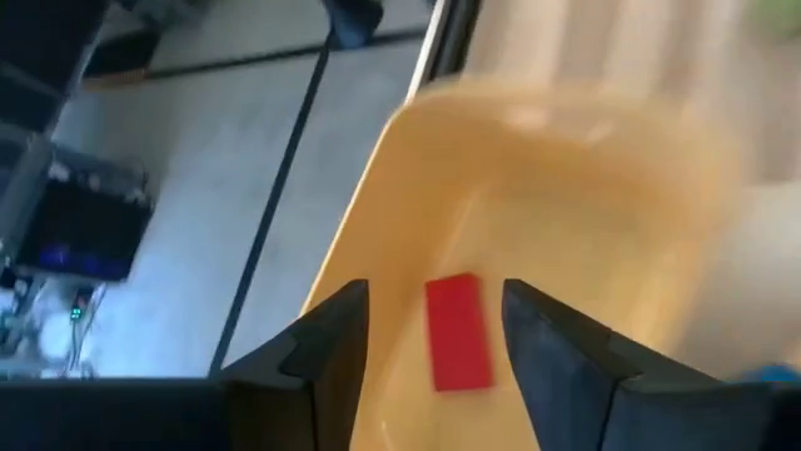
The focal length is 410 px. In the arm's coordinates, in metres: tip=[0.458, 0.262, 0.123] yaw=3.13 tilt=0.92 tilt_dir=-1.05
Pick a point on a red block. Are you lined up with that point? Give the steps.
Red block: at (457, 327)
Spot straight below the gripper: (558, 345)
Gap right in the picture ≈ -0.048 m
Gap up in the picture ≈ 0.011 m
Picture right, in the arm's axes = (cos(yaw), sin(yaw)) = (cos(3.13), sin(3.13)) = (-1.000, 0.012)
Picture up, in the arm's axes = (-sin(yaw), cos(yaw)) = (-0.012, -1.000)
Move = gap right * picture right + gap up * picture up = -0.048 * (-1.000, 0.012) + 0.011 * (-0.012, -1.000) = (0.048, -0.012) m
Target = tip + move = (0.458, 0.262) + (0.048, -0.012) = (0.506, 0.250) m
Length of the move = sqrt(0.048^2 + (-0.012)^2) = 0.049 m
Lined up (within 0.02 m)? 0.049 >= 0.02, so no
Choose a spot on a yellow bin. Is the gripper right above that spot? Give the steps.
Yellow bin: at (560, 189)
Spot straight below the gripper: (558, 345)
Gap right in the picture ≈ 0.014 m
Gap up in the picture ≈ 0.080 m
Picture right, in the arm's axes = (cos(yaw), sin(yaw)) = (cos(3.13), sin(3.13)) = (-1.000, 0.012)
Picture up, in the arm's axes = (-sin(yaw), cos(yaw)) = (-0.012, -1.000)
Move = gap right * picture right + gap up * picture up = 0.014 * (-1.000, 0.012) + 0.080 * (-0.012, -1.000) = (-0.015, -0.080) m
Target = tip + move = (0.458, 0.262) + (-0.015, -0.080) = (0.443, 0.182) m
Length of the move = sqrt((-0.015)^2 + (-0.080)^2) = 0.081 m
Lined up (within 0.02 m)? 0.081 >= 0.02, so no
